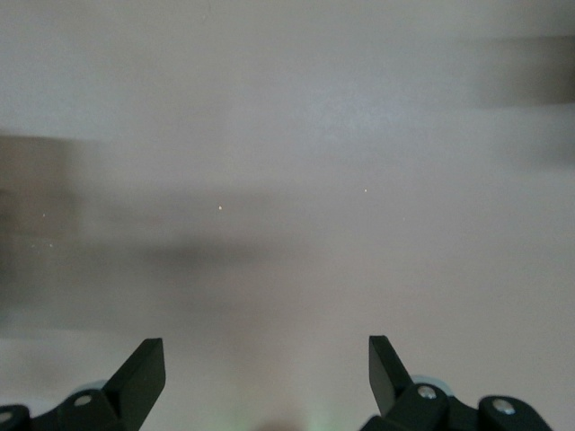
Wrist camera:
Camera-to-point at column 222, row 370 range? I need it in meters. Digits only.
0.648
Please tell me the depth of the point at column 75, row 146 as seen from the camera. I need it in meters. Digits only.
0.574
For this image, determine the depth of the point at column 281, row 400. I need it in meters. Digits only.
0.658
Find the distance between the point at column 244, row 114 and the camera. I need it in meters. Digits only.
0.557
Say which is nearer to the lens: the point at column 552, row 162 or the point at column 101, row 395.
point at column 101, row 395
For this image, determine the depth of the point at column 39, row 359. I need it in meters. Digits only.
0.655
how far apart the point at column 281, row 400 and the point at column 39, row 359
I need it in meters. Digits only.
0.468
